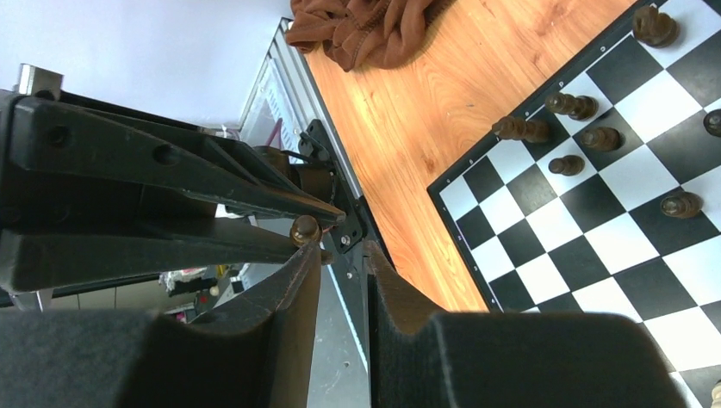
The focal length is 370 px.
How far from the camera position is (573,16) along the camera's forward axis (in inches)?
10.81

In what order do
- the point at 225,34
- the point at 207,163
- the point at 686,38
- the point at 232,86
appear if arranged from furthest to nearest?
the point at 232,86 → the point at 225,34 → the point at 686,38 → the point at 207,163

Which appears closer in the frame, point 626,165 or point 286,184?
point 286,184

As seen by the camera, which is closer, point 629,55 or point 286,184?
point 286,184

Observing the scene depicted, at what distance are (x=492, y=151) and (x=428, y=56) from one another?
5.31 inches

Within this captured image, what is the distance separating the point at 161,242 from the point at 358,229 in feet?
1.150

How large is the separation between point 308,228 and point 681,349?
24.1 cm

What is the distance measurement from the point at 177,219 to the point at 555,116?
0.861 feet

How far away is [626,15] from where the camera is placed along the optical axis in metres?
0.236

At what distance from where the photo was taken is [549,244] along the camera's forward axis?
0.286 meters

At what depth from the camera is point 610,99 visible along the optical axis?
0.246 metres

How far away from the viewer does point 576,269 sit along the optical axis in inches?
10.69

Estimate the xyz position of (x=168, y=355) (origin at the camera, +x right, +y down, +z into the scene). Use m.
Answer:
(-0.019, 0.015, 0.037)

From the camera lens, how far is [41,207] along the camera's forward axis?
132 mm

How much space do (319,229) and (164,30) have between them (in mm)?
580

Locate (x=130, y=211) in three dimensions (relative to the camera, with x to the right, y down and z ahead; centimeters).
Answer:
(-10.1, 0.3, 16.0)

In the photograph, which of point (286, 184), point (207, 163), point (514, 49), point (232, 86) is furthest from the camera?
point (232, 86)

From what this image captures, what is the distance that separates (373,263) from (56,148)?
111mm

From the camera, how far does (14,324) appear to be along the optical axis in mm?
33

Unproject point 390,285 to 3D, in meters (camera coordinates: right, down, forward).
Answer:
(0.008, 0.021, 0.095)

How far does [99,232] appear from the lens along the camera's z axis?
0.138 metres

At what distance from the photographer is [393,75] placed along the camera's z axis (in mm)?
430
